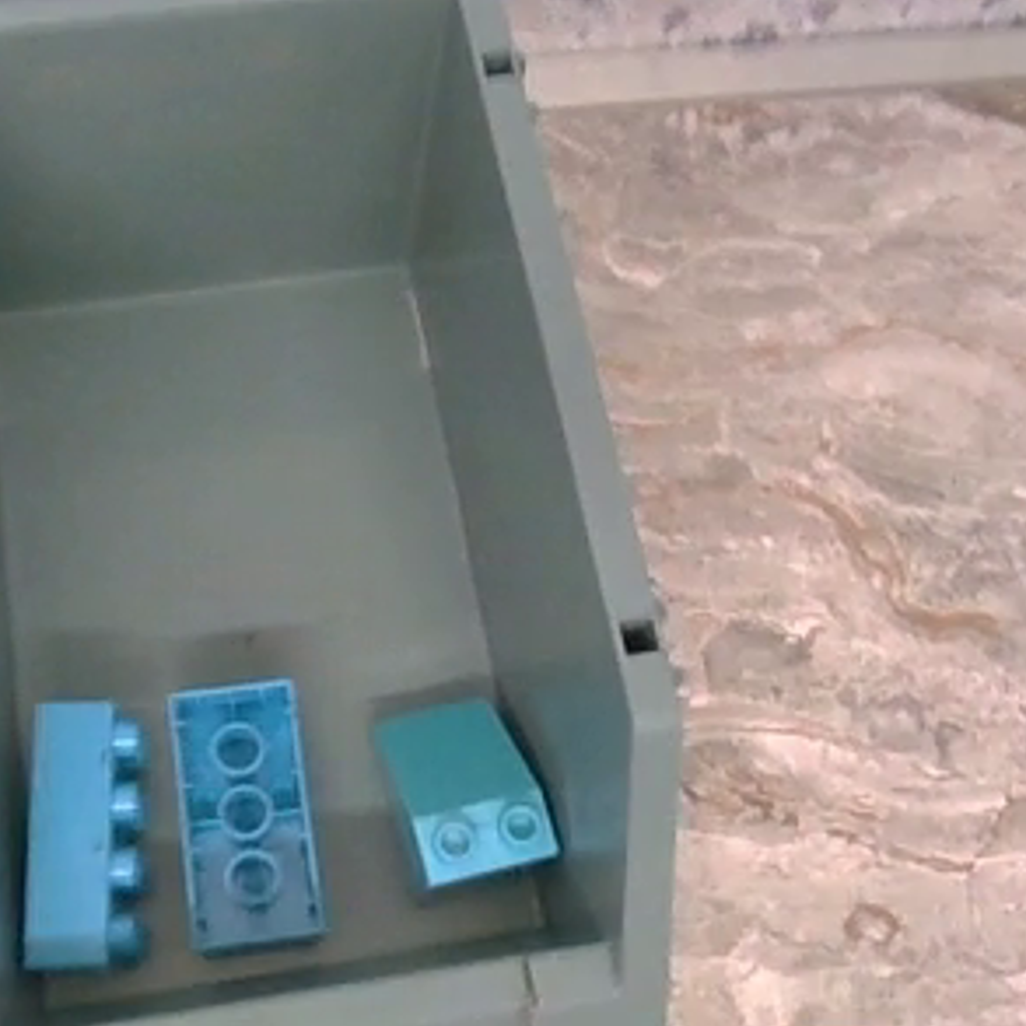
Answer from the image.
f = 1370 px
**Question:** Which half of the photo could you skip when looking for the blue lego at pixel x=243, y=775, right or left?
**Answer:** right

**Question:** Say the blue lego at pixel x=243, y=775 is blown rightward. Does it drift toward the middle or the edge of the image?
**Answer:** the middle

